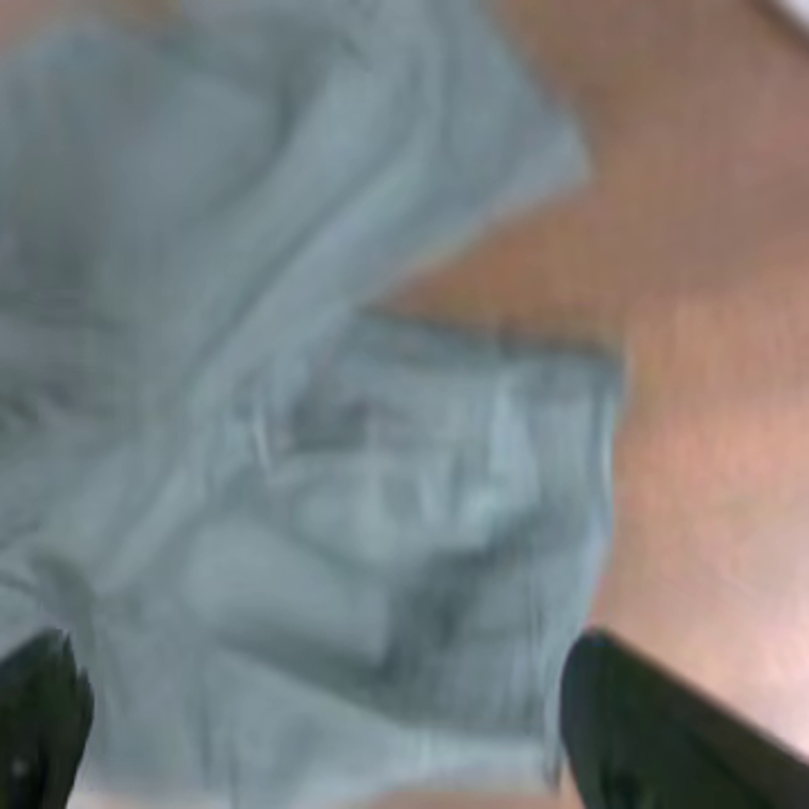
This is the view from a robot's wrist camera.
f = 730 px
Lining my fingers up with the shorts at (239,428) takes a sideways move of 0.049m left.
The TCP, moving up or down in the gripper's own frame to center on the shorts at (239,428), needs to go 0.121m down.
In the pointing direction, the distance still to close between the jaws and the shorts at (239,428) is 0.311m.
